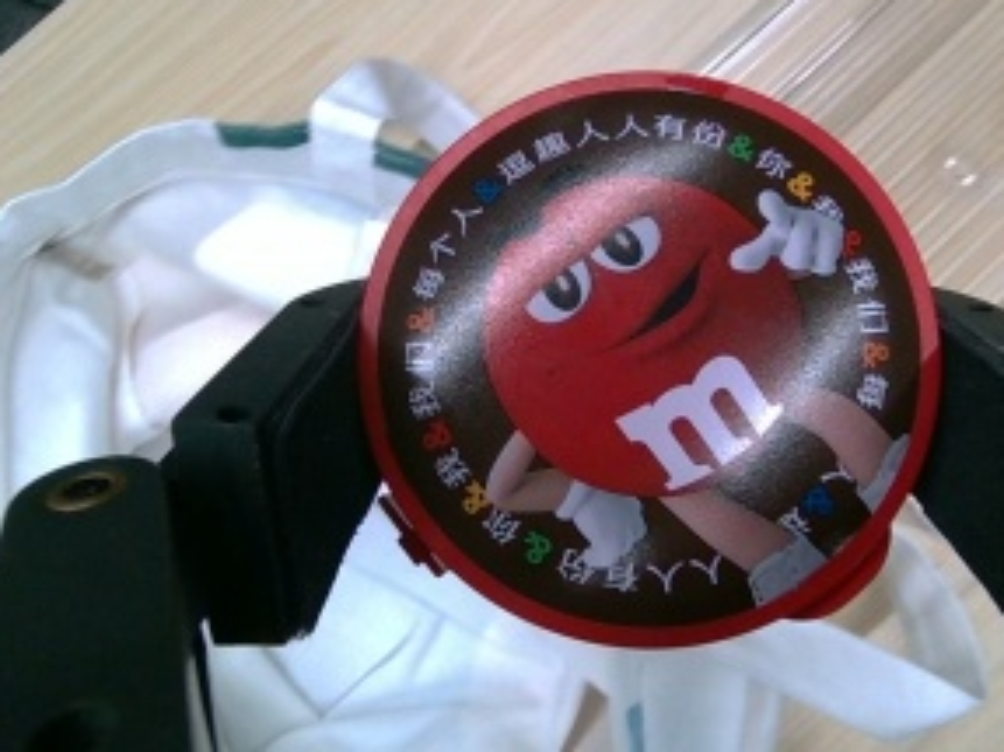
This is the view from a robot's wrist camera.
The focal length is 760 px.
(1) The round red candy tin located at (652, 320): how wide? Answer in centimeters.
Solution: about 6.6 cm
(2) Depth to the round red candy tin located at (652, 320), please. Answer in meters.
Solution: about 0.087 m
